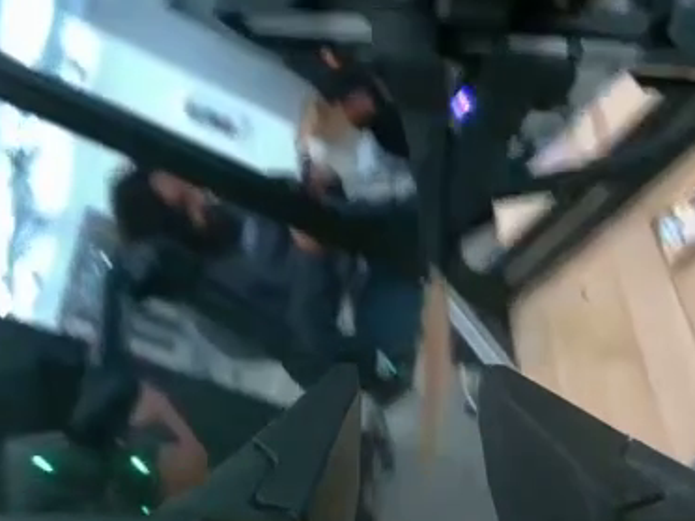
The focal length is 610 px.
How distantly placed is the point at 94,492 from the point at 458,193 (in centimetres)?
52.0

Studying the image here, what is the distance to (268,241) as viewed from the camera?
5.141 ft

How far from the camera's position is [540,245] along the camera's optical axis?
0.67 meters

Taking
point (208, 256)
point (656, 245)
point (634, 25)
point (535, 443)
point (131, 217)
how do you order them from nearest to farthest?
point (535, 443), point (634, 25), point (656, 245), point (131, 217), point (208, 256)

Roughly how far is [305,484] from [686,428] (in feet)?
1.52

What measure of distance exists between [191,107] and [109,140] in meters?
4.79

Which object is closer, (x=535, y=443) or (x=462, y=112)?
(x=535, y=443)

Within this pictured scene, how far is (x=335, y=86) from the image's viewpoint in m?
2.15

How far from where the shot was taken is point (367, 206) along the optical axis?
0.62m

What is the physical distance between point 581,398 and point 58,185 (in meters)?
3.77

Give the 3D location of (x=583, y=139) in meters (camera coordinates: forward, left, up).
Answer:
(0.701, -0.276, 0.141)

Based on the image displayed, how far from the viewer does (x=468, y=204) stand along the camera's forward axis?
8.38 inches

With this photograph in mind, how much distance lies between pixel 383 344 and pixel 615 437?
0.82m

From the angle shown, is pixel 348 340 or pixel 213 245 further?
pixel 213 245

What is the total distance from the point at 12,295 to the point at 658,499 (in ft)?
12.96

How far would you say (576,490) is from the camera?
0.223 feet

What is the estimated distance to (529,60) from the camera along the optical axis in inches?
7.57

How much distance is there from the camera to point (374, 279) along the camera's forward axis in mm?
1473

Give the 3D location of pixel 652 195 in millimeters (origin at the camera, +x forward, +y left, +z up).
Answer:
(562, -288, 61)

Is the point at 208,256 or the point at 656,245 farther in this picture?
the point at 208,256

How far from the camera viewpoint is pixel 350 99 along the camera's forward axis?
2.16 meters

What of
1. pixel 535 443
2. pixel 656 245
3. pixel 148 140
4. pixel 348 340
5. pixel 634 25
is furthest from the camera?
pixel 348 340

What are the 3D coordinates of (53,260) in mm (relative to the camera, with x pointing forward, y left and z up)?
(3646, 1744, -3)
